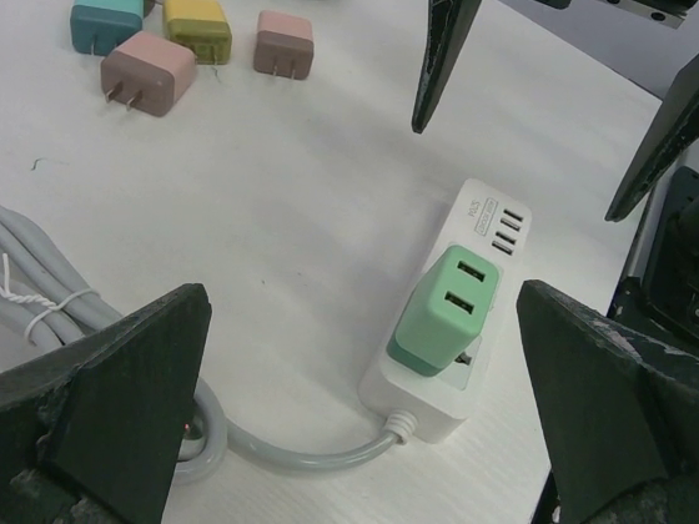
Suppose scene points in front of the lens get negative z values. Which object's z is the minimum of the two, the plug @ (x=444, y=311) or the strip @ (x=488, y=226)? The strip
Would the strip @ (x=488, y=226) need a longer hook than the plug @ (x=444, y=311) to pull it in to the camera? Yes
